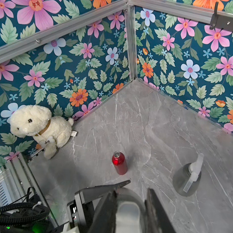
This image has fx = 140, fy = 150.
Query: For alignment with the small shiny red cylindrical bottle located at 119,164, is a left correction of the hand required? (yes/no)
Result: yes
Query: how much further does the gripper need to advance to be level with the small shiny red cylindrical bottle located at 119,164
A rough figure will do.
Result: 32 centimeters
